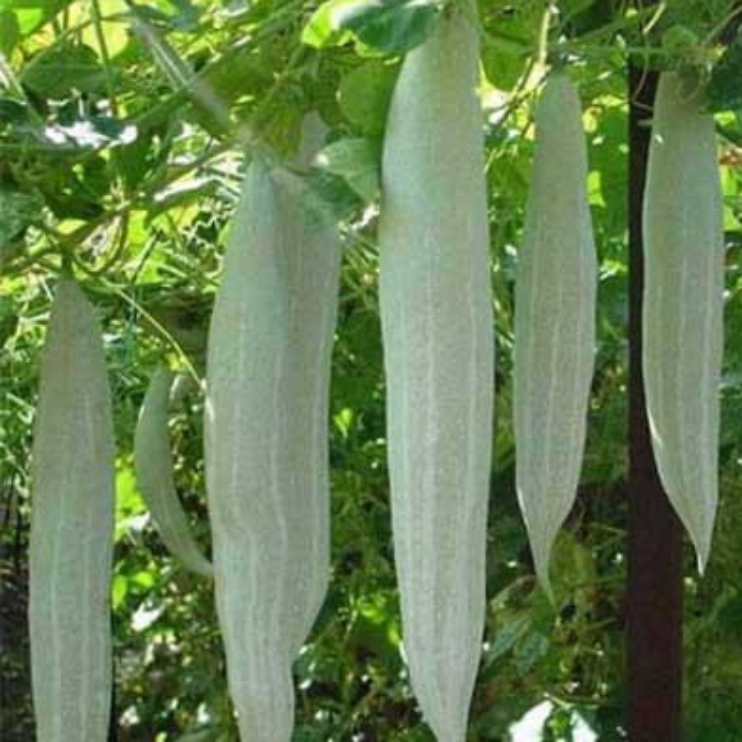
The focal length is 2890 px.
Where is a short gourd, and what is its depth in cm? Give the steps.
Location: (686, 306)
Opposite edges: (674, 74), (701, 568)
Size in the image = √((701 - 674)² + (568 - 74)²) = 495 px
Actual size ≈ 31.2 cm
Distance = focal length × actual size / size in the image = 2890 × 31.2 / 495 = 182.2 cm
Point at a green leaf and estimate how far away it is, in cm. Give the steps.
Location: (376, 19)
Opposite edges: (304, 27), (441, 10)
Size in the image = √((441 - 304)² + (27 - 10)²) = 138 px
Actual size ≈ 7.4 cm
Distance = focal length × actual size / size in the image = 2890 × 7.4 / 138 = 155.0 cm
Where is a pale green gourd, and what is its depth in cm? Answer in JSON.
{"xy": [437, 372], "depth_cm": 158.2}
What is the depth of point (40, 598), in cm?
184.0
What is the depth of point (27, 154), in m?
1.96
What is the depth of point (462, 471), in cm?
157.4
